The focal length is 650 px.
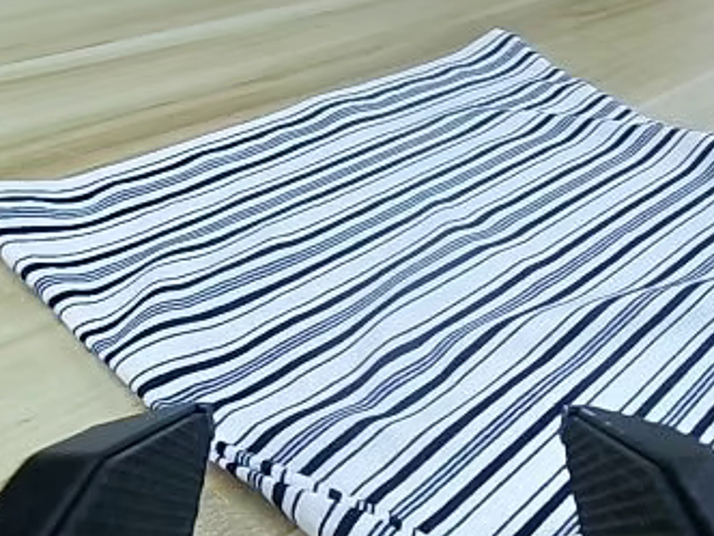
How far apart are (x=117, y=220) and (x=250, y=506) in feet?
0.459

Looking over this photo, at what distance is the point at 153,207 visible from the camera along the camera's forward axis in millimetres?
274

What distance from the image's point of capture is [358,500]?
0.160m

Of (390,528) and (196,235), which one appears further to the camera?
(196,235)

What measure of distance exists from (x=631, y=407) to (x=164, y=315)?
0.518ft

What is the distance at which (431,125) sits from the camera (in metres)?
0.345

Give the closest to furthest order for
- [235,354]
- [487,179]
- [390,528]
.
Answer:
[390,528], [235,354], [487,179]

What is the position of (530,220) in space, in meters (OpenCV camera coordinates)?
(0.074, -0.020, 0.282)

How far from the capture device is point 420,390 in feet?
0.666

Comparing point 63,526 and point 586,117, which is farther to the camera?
point 586,117

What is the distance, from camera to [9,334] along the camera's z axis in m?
0.217

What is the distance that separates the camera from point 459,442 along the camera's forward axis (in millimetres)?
188

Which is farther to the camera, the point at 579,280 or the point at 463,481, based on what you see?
the point at 579,280

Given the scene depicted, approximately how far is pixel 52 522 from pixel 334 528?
0.105 meters

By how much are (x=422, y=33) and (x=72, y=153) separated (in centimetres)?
23.5

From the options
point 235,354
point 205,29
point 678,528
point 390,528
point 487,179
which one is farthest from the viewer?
point 205,29

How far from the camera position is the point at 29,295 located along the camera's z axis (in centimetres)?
23.2

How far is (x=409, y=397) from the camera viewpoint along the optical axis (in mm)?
200

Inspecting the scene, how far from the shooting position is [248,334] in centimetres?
22.0

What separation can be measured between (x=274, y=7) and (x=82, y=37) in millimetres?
119

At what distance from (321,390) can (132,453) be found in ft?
0.422

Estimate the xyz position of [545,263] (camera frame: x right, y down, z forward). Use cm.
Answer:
(7.5, -0.2, 25.9)

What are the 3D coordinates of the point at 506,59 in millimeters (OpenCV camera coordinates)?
(91, -122, 414)
